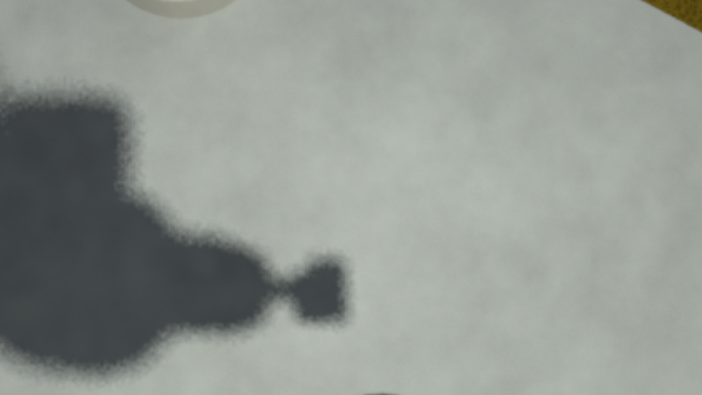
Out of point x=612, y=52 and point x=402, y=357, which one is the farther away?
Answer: point x=612, y=52
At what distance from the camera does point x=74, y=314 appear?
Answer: ~27.0 centimetres
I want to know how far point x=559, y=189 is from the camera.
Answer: ~32.2 centimetres
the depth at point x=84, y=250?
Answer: ~27.7 centimetres
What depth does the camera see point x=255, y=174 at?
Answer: ~29.8 centimetres
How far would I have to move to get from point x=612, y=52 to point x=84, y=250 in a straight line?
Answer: ~30.3 centimetres
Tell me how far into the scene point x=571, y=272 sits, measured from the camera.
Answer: ~31.3 centimetres
